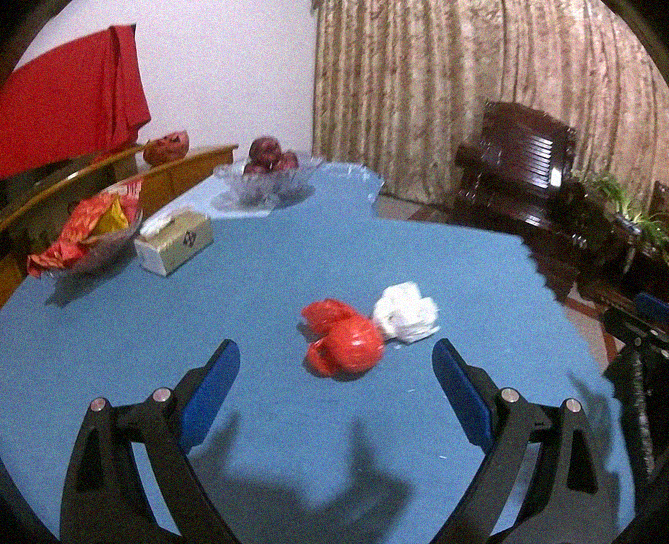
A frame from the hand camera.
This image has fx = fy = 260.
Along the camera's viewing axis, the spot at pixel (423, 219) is 175.1cm out.
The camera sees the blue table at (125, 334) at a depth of 22.9cm.
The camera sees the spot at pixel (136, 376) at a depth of 18.7cm.
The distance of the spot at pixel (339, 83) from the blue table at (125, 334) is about 244.6cm.
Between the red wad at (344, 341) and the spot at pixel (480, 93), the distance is 203.6cm.
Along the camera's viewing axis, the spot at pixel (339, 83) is 185.9cm out.
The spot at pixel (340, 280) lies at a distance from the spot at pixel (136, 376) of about 26.6cm.
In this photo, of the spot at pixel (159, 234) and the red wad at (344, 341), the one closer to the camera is the red wad at (344, 341).
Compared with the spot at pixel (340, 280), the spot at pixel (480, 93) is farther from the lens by 97.5cm.
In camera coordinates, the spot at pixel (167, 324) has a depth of 25.1cm.
